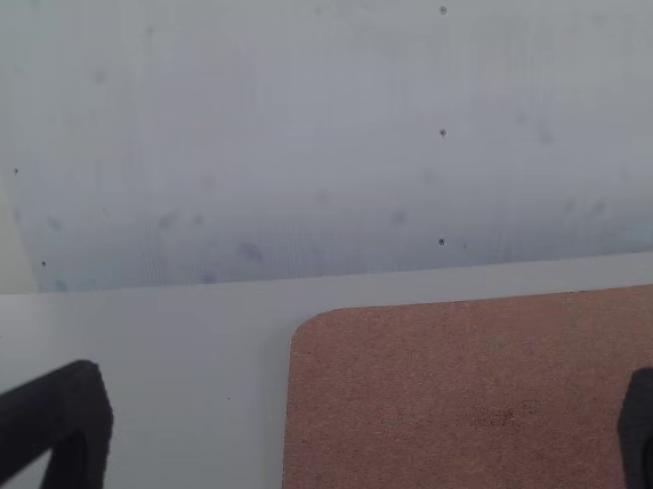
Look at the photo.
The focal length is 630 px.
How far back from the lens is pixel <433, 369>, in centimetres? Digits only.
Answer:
39.5
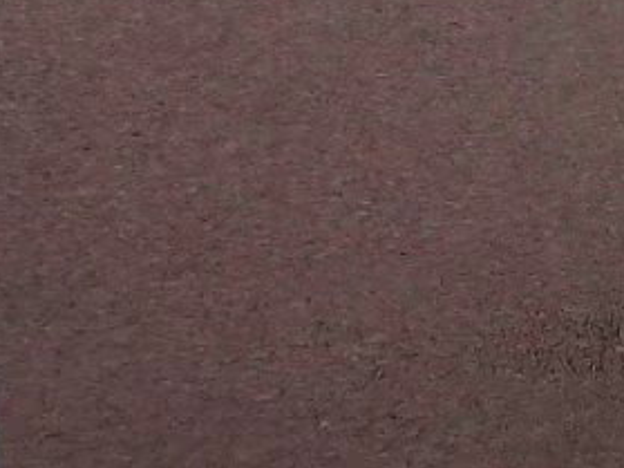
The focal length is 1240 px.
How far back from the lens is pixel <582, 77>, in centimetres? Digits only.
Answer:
30.1
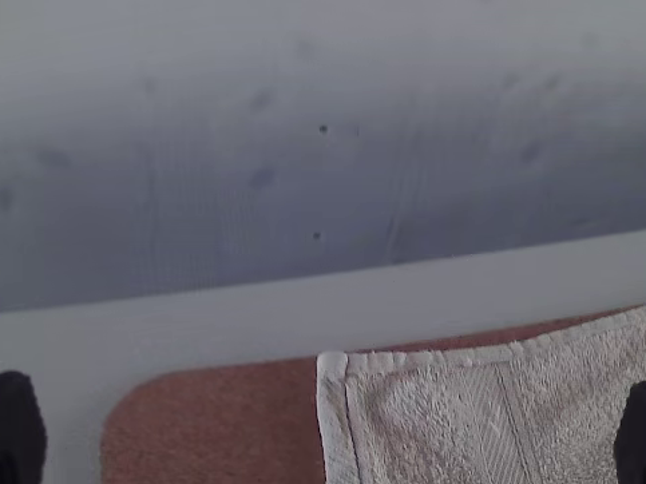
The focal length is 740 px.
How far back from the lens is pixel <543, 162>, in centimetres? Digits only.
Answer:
73.5
